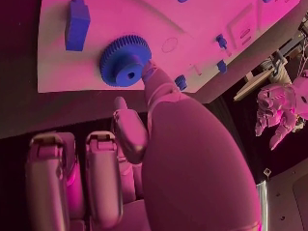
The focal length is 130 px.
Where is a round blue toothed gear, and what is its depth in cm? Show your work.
Location: (125, 60)
Edge pixels: (111, 85), (136, 36)
Size in the image = √((136 − 111)² + (85 − 36)²) = 55 px
Real size ≈ 5.1 cm
Distance from the camera = focal length × real size ÷ size in the image = 130 × 5.1 ÷ 55 = 12.1 cm
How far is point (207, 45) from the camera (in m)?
0.195
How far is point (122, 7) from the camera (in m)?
0.089
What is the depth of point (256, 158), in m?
2.151
